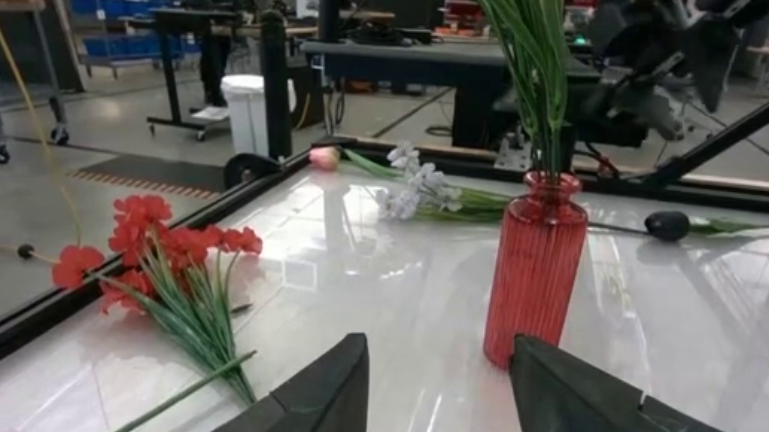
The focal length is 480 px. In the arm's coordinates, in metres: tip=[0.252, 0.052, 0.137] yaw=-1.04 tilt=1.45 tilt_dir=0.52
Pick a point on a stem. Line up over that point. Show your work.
Stem: at (234, 364)
Spot straight below the gripper: below the image
Error right in the image ≈ -0.113 m
Error up in the image ≈ 0.165 m
Image right, in the arm's axes = (cos(yaw), sin(yaw)) = (cos(-1.04), sin(-1.04)) = (0.506, -0.862)
Image up, in the arm's axes = (-sin(yaw), cos(yaw)) = (0.862, 0.506)
Move = error right · image right + error up · image up = -0.113 · (0.506, -0.862) + 0.165 · (0.862, 0.506) = (0.085, 0.181) m
New position = tip + move = (0.252, 0.052) + (0.085, 0.181) = (0.337, 0.233) m
Distance to move = √(0.085² + 0.181²) = 0.200 m
Lined up before moving (within 0.02 m)? 0.200 ≥ 0.02, so no
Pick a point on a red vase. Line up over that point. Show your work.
Red vase: at (546, 221)
Spot straight below the gripper: below the image
Error right in the image ≈ 0.082 m
Error up in the image ≈ 0.191 m
Image right, in the arm's axes = (cos(yaw), sin(yaw)) = (cos(-1.04), sin(-1.04)) = (0.506, -0.862)
Image up, in the arm's axes = (-sin(yaw), cos(yaw)) = (0.862, 0.506)
Move = error right · image right + error up · image up = 0.082 · (0.506, -0.862) + 0.191 · (0.862, 0.506) = (0.206, 0.026) m
New position = tip + move = (0.252, 0.052) + (0.206, 0.026) = (0.458, 0.078) m
Distance to move = √(0.206² + 0.026²) = 0.208 m
Lined up before moving (within 0.02 m)? 0.208 ≥ 0.02, so no
